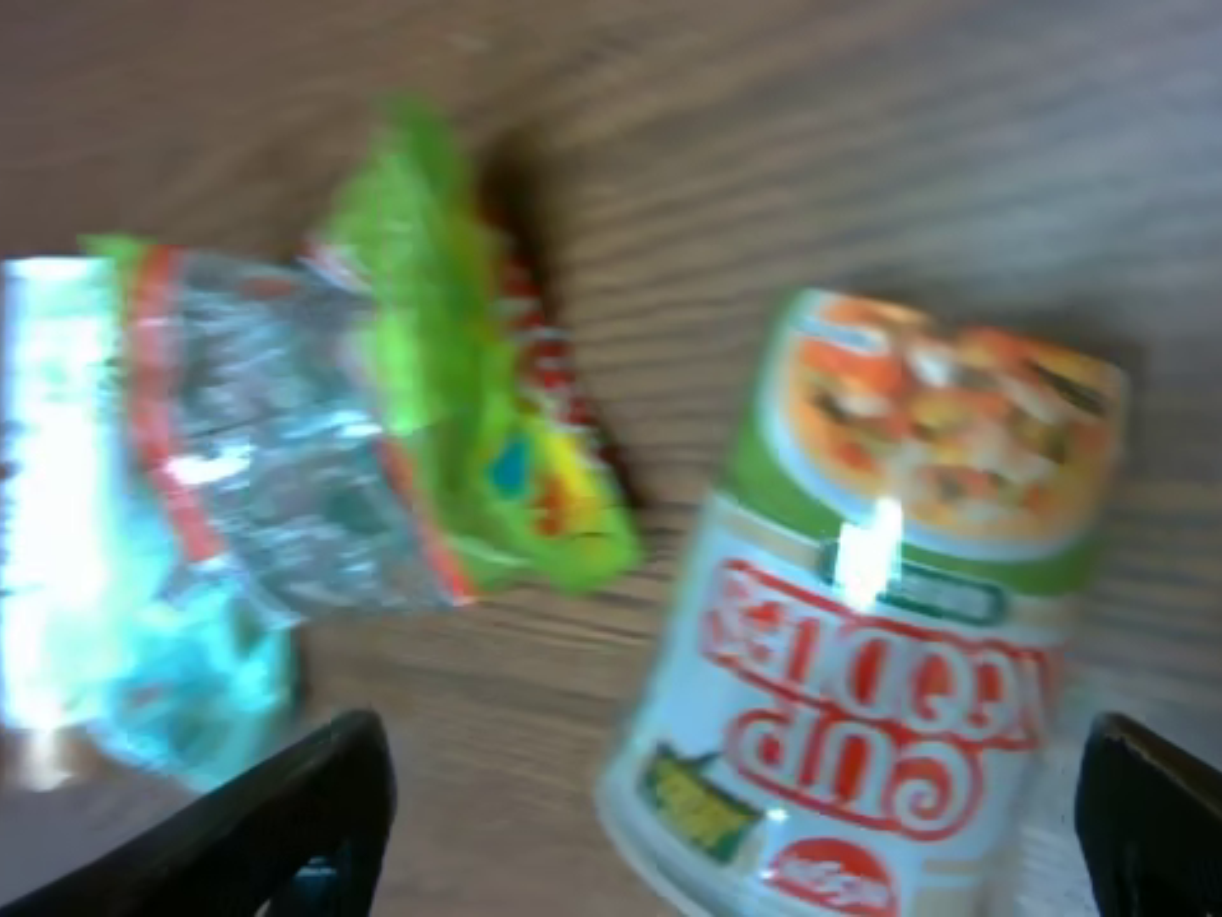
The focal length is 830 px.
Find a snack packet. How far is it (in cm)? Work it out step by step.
Position in the image: (492, 406)
Opposite edges: (366, 166), (580, 589)
Size in pixels = √((580 - 366)² + (589 - 166)²) = 474 px
Physical size ≈ 12.2 cm
Distance = focal length · physical size / size in pixels = 830 · 12.2 / 474 = 21.4 cm
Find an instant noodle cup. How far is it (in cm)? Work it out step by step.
Position in the image: (821, 767)
Opposite edges: (687, 563), (1052, 691)
Size in pixels = √((1052 - 687)² + (691 - 563)²) = 387 px
Physical size ≈ 6.9 cm
Distance = focal length · physical size / size in pixels = 830 · 6.9 / 387 = 14.8 cm
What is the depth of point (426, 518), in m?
0.227
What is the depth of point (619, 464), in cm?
24.3
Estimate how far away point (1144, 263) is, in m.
0.178
